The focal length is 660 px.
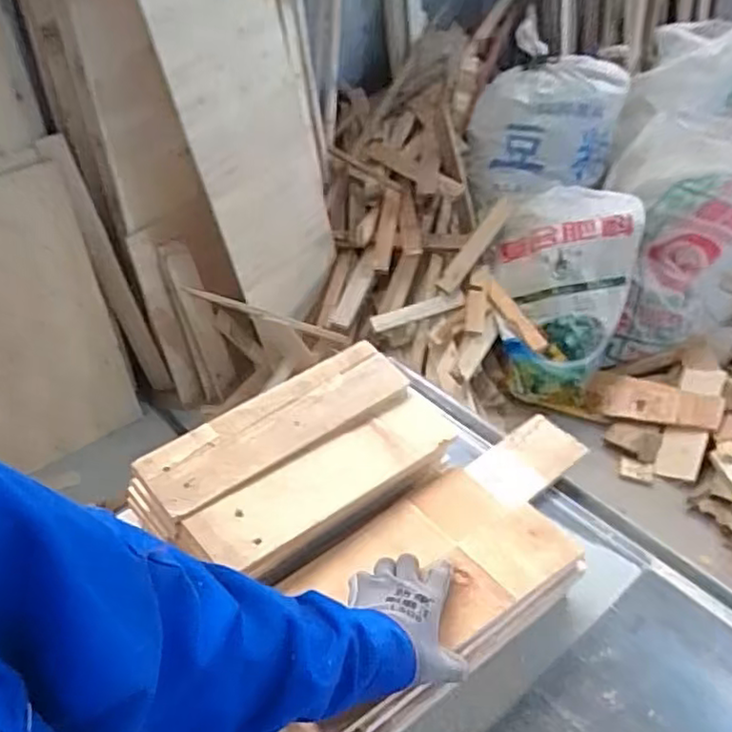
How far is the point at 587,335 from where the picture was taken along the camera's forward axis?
207.9 cm

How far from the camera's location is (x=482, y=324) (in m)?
2.10

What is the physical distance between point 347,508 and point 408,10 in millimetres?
2163

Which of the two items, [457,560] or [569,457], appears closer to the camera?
[457,560]

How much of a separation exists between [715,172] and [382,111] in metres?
1.01

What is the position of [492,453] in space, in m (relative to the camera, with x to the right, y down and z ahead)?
(0.174, 0.129, 0.964)

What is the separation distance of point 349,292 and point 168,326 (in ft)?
1.89

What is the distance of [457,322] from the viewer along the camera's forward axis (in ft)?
6.86

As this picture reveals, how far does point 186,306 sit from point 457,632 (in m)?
1.43

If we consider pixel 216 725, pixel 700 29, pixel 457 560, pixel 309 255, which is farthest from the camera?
pixel 700 29

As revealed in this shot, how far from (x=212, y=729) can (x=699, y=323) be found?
223.1 centimetres

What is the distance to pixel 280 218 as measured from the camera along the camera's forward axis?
1846mm

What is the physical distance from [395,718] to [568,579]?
0.28 meters

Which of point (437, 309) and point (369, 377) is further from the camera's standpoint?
point (437, 309)

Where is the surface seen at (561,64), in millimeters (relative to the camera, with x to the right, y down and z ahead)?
(552, -859, 2234)

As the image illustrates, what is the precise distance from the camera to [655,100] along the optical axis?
2324mm

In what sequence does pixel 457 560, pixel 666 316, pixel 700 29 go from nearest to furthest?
1. pixel 457 560
2. pixel 666 316
3. pixel 700 29

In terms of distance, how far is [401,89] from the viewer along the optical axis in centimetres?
236.5

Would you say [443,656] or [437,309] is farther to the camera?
[437,309]

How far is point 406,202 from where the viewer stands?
2.15 metres

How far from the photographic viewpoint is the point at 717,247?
7.454 ft

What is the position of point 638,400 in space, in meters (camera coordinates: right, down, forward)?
(0.808, 0.125, 2.145)

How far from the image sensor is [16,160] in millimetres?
1603
